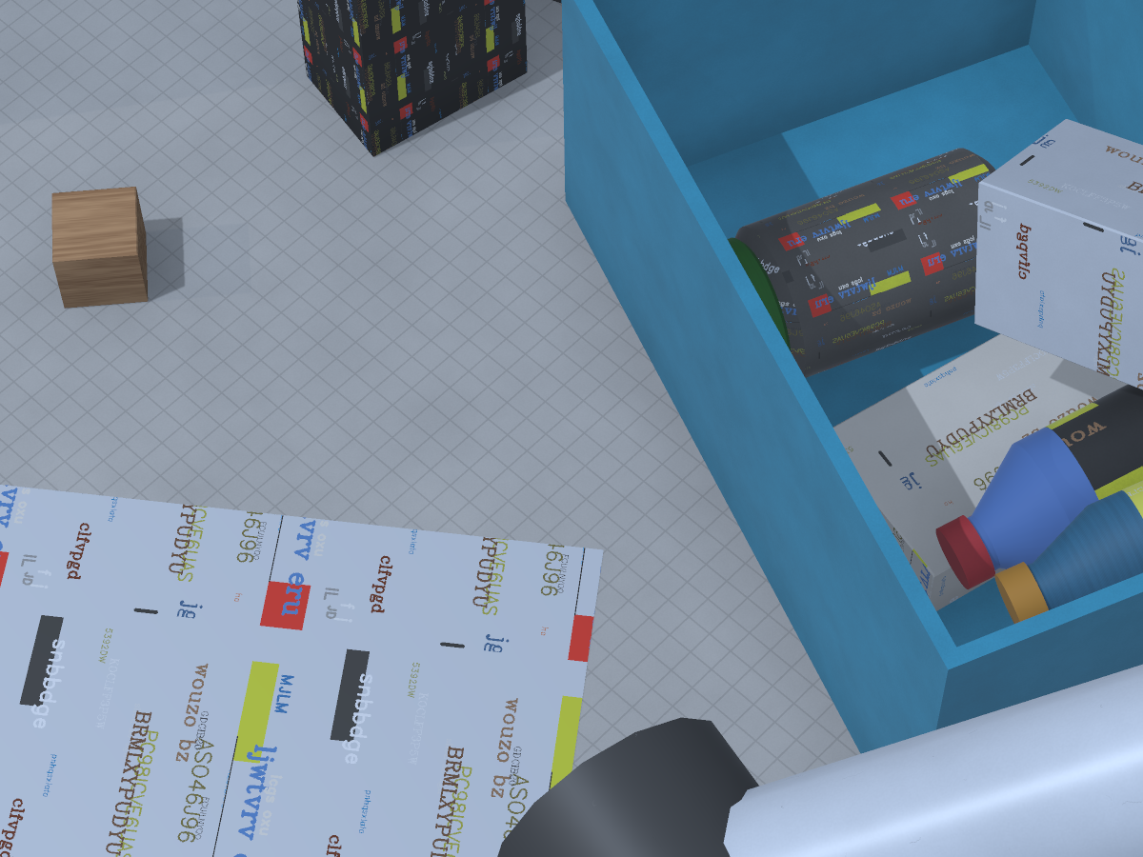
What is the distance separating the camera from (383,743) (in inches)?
55.64

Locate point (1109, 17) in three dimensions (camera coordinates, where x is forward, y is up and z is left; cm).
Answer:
(150.8, 19.5, -25.5)

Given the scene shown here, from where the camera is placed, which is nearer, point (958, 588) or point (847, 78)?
point (958, 588)

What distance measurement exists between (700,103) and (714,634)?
0.877 feet

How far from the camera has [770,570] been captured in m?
1.446

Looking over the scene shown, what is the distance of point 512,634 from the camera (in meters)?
1.441

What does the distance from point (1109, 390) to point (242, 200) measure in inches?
17.09

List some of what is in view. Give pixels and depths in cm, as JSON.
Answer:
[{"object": "jar", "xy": [870, 261], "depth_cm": 145.7}]

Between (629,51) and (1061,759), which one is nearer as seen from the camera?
(1061,759)

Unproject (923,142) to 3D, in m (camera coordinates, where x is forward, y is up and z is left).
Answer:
(1.582, 0.142, -0.175)

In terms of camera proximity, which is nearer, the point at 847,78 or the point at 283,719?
the point at 283,719

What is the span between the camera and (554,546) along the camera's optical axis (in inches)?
57.70

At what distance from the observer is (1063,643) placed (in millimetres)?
1266

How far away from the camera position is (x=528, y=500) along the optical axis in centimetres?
147.9

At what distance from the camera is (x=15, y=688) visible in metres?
1.429

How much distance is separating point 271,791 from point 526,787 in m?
0.112

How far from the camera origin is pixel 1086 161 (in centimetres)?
136.8

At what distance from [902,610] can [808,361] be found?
222mm
